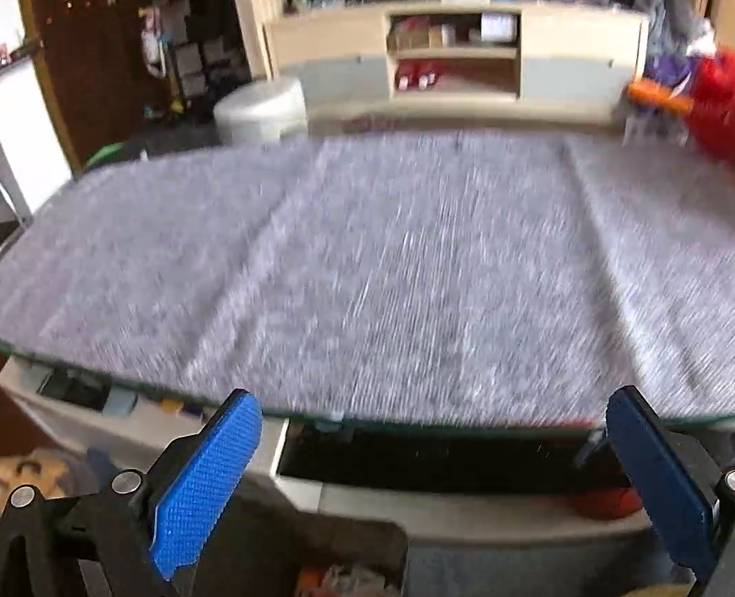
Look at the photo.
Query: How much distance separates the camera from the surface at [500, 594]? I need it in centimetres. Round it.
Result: 44 centimetres.
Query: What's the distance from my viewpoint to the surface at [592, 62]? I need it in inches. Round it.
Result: 48 inches.
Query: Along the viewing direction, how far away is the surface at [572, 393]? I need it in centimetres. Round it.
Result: 23 centimetres.
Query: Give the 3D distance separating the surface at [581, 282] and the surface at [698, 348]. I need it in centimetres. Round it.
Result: 10 centimetres.
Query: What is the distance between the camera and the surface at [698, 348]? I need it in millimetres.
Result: 227 millimetres.
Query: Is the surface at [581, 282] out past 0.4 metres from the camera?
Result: No.
